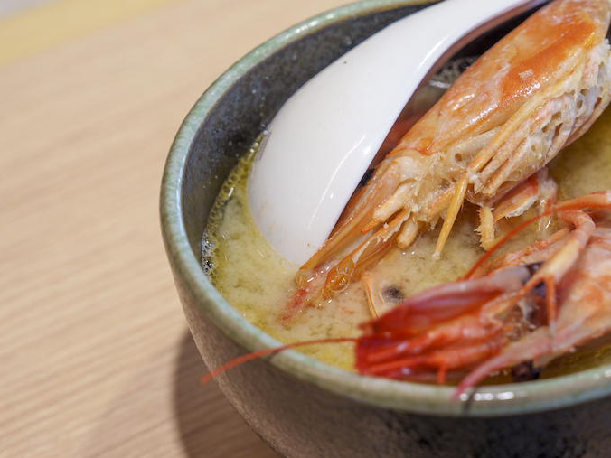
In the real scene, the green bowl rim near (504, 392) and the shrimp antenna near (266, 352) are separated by 4.2 cm, point to point.
